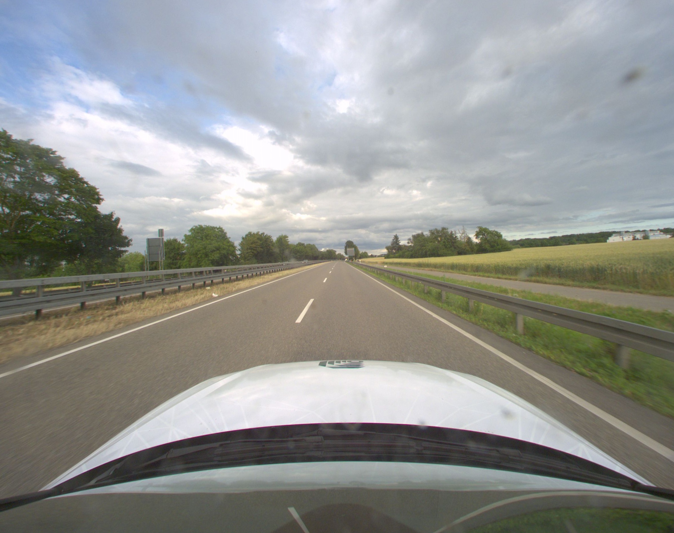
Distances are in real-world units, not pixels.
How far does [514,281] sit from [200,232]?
57935 mm

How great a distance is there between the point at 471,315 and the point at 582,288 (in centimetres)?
895

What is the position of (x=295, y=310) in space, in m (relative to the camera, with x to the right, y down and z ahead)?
(-1.25, 1.31, 8.25)

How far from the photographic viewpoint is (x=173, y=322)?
22.5 ft

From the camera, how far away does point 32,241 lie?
1843cm

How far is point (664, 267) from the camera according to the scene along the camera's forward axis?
427 inches

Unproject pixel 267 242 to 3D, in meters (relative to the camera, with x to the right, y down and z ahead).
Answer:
(-19.44, -6.77, 76.44)

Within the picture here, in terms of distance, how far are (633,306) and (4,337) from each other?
48.4ft

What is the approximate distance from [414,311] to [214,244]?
56195mm

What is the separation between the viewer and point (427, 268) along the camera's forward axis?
35.1 m

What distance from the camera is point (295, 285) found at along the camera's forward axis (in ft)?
53.2

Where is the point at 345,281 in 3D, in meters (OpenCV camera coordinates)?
(0.56, 0.98, 18.72)

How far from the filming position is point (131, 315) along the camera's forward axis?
7.64 metres

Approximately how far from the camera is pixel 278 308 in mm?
8680

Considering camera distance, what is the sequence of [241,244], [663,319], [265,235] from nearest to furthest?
[663,319] < [241,244] < [265,235]

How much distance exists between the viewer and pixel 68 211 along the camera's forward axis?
62.7 feet

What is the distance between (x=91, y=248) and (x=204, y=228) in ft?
130

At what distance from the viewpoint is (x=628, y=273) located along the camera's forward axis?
11552 mm

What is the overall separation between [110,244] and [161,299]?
1760 cm

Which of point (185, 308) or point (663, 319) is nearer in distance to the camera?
point (663, 319)

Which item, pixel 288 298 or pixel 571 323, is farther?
pixel 288 298

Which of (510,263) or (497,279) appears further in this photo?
(510,263)

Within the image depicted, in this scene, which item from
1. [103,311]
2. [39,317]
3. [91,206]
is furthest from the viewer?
[91,206]
